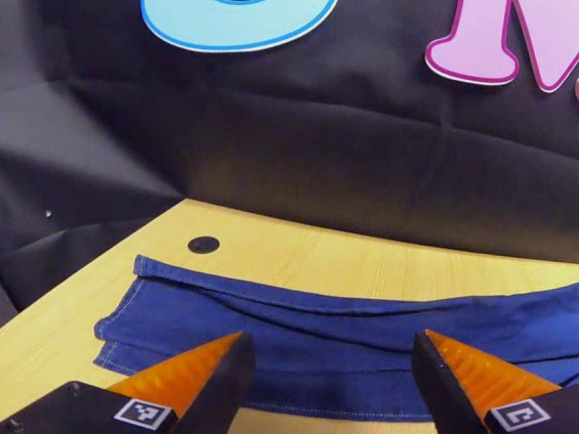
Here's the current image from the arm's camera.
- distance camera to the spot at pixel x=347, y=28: 32 cm
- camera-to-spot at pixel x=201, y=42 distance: 37 cm
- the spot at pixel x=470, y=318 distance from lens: 36 cm
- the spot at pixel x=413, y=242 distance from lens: 55 cm
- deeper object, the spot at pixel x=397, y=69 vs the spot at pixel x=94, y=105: the spot at pixel x=94, y=105
